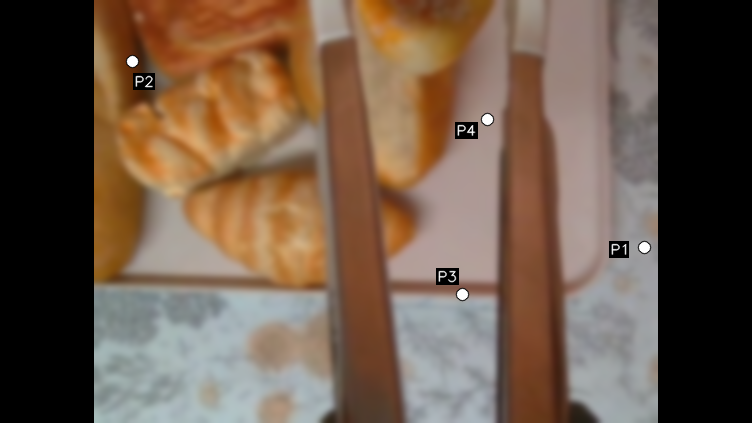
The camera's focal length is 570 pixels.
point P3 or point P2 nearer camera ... Point P3
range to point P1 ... 32.7 cm
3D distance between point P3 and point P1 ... 11.4 cm
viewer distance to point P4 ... 36.1 cm
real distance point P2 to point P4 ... 23.3 cm
